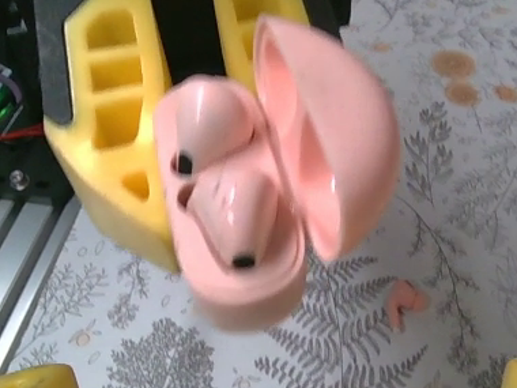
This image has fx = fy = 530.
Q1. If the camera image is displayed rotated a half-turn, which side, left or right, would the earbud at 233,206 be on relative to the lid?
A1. Right

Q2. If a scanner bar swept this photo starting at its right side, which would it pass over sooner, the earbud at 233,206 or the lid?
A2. The lid

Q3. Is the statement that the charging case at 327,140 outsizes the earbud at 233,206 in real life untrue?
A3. No

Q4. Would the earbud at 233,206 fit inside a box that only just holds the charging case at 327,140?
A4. Yes

